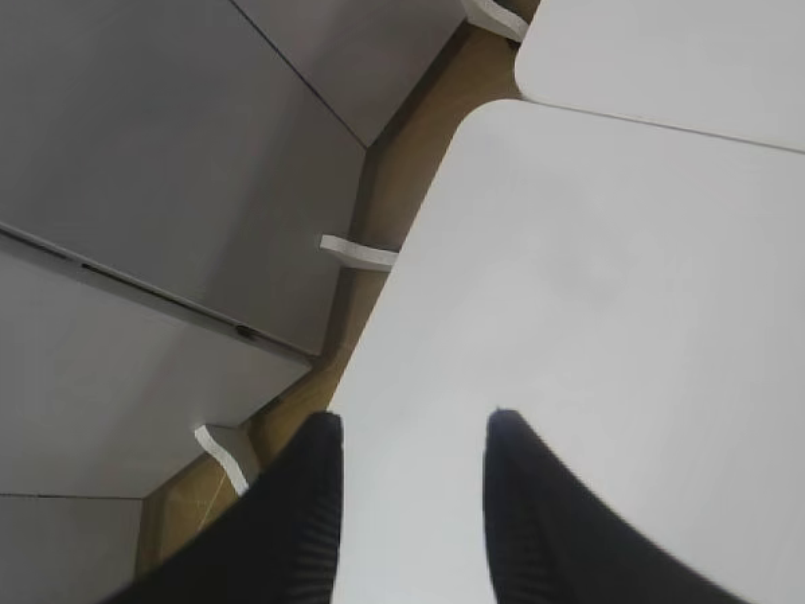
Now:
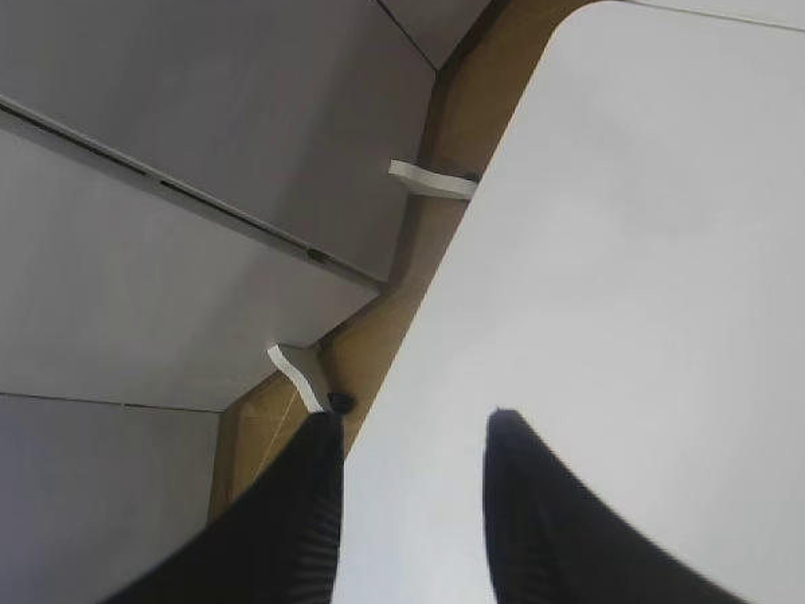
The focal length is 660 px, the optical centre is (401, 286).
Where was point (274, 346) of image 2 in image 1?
[202, 426]
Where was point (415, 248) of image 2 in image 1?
[348, 321]
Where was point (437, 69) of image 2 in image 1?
[367, 146]
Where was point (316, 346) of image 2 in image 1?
[246, 424]
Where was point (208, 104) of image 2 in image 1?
[133, 184]
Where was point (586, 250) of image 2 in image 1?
[497, 334]
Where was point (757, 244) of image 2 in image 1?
[651, 327]
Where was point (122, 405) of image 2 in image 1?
[36, 497]
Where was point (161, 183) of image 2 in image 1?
[83, 267]
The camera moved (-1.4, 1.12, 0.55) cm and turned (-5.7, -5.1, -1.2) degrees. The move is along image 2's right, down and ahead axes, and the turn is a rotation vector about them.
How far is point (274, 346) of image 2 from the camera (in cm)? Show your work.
Same point in image 1: (202, 426)
Lens distortion: small
Corrected for the turn = (202, 426) rotated by (5.7, 5.1, 1.2) degrees = (265, 353)
Parallax in x = 265 − 274 = -9 px, too small to triangulate
Depth by eye ≈ 113.5 cm
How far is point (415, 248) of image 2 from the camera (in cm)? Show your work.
Same point in image 1: (348, 321)
Lens distortion: small
Corrected for the turn = (348, 321) rotated by (5.7, 5.1, 1.2) degrees = (407, 255)
Parallax in x = 407 − 415 = -8 px, too small to triangulate
Depth by eye ≈ 117.8 cm
